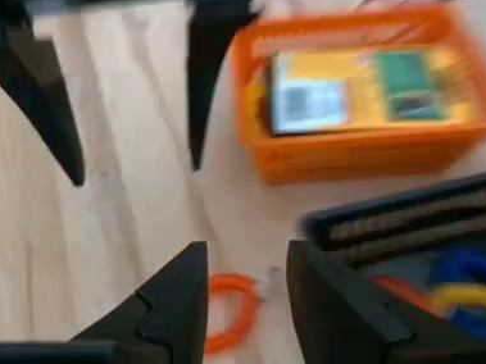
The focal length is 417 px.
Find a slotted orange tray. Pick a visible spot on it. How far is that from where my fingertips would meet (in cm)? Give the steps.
Where the fingertips would meet: at (243, 260), depth ≈ 10.9 cm
Slotted orange tray: at (373, 146), depth ≈ 22.8 cm
Forward = object depth - fingertip depth = 22.8 - 10.9 = 11.9 cm
Right of the fingertips ≈ 8.3 cm
Down from the fingertips ≈ -4.2 cm
Total distance = √(forward² + right² + down²) = √(11.9² + 8.3² + (-4.2)²) = 15.1 cm
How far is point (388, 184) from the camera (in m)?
0.256
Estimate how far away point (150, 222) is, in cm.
25.7
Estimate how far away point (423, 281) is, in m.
0.221
